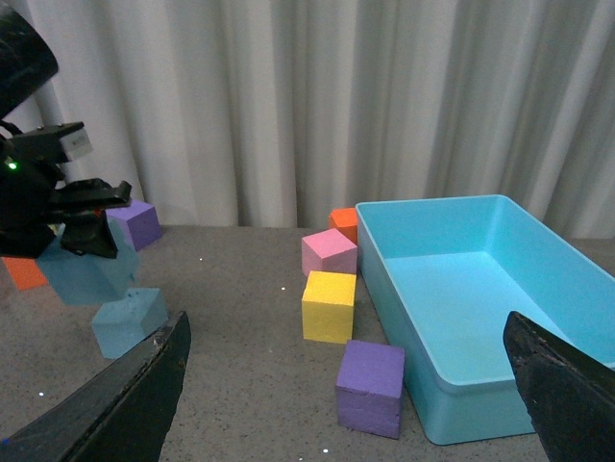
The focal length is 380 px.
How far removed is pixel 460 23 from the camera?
1.834ft

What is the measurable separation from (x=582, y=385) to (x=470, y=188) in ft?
2.26

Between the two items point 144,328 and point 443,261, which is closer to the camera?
point 144,328

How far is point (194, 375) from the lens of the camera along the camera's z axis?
422 mm

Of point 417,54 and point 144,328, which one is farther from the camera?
point 417,54

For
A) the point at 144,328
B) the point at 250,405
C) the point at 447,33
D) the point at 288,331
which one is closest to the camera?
the point at 250,405

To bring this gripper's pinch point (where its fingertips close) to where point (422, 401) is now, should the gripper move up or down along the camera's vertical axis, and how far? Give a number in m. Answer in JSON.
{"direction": "down", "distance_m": 0.132}

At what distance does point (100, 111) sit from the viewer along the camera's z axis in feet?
1.98

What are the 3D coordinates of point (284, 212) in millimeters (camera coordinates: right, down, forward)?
(-43, -44, 714)

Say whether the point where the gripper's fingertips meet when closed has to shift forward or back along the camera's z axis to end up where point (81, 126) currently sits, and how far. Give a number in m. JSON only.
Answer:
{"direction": "forward", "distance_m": 0.207}

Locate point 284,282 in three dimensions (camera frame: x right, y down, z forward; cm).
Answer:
(-3.4, 6.9, 57.0)

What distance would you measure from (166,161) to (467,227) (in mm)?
521

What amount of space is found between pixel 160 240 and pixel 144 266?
81 millimetres

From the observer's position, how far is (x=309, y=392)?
40.2 centimetres

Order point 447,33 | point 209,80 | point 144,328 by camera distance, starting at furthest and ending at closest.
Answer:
1. point 209,80
2. point 447,33
3. point 144,328

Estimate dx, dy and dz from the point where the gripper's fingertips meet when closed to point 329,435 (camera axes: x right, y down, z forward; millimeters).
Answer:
(12, 167, 261)

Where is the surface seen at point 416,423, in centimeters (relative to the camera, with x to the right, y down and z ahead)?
(10.6, 18.3, 37.0)

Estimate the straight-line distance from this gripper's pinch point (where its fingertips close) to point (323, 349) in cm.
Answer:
37.1

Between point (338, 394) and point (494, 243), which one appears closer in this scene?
point (338, 394)

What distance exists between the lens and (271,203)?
0.71 metres

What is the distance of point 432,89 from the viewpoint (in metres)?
0.59

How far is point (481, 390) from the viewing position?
0.30 metres

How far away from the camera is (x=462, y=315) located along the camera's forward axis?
0.50m

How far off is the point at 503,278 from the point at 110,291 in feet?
1.72

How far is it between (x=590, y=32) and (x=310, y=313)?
22.28 inches

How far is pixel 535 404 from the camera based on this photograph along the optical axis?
8.8cm

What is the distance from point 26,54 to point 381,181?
59.0 cm
